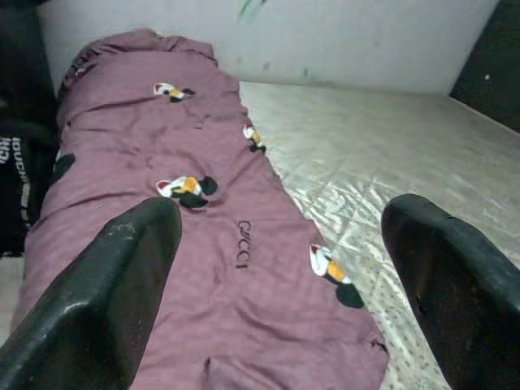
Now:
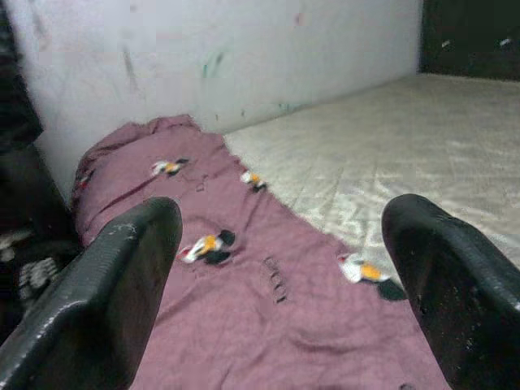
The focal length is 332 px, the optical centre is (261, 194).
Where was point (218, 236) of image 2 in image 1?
[200, 182]
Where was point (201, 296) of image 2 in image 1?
hidden
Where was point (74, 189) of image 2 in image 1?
[67, 77]
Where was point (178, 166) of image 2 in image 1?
[183, 95]
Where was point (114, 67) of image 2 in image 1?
out of view
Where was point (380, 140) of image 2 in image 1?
[389, 147]
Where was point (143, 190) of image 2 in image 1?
[139, 106]
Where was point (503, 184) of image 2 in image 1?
[486, 234]
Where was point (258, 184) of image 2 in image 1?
[258, 144]
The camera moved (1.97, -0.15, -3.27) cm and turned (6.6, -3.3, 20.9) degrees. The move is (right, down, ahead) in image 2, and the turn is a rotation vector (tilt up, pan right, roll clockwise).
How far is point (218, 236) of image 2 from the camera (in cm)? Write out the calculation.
Same point in image 1: (200, 182)
Lens distortion: small
Corrected for the turn = (200, 182) rotated by (-6.6, 3.3, -20.9) degrees = (226, 238)
Disparity in x = 226 - 218 = 8 px, too small to triangulate
Depth by eye: about 72.0 cm
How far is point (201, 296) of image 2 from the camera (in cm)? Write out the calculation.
Same point in image 1: hidden, so can't triangulate
Depth by eye: about 58.0 cm
